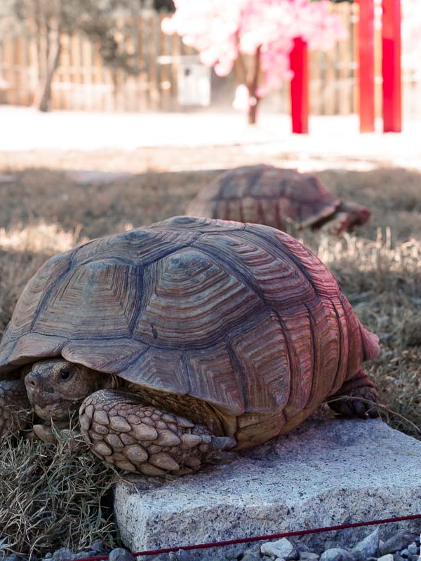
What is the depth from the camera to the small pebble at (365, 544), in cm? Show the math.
Edges: (351, 553), (379, 529)
Real size across the view ~ 7.7 cm
Apparent size = sqrt((379 - 351)**2 + (553 - 529)**2) = 37 px
Focal length ~ 820 px
Depth = focal length * real size / apparent size = 820 * 7.7 / 37 = 170.6 cm
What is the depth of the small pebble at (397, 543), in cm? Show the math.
Edges: (378, 550), (416, 535)
Real size across the view ~ 8.6 cm
Apparent size = sqrt((416 - 378)**2 + (550 - 535)**2) = 41 px
Depth = focal length * real size / apparent size = 820 * 8.6 / 41 = 172.0 cm
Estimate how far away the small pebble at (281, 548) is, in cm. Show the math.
Edges: (260, 551), (296, 547)
Real size across the view ~ 7.5 cm
Apparent size = sqrt((296 - 260)**2 + (551 - 547)**2) = 36 px
Depth = focal length * real size / apparent size = 820 * 7.5 / 36 = 170.8 cm
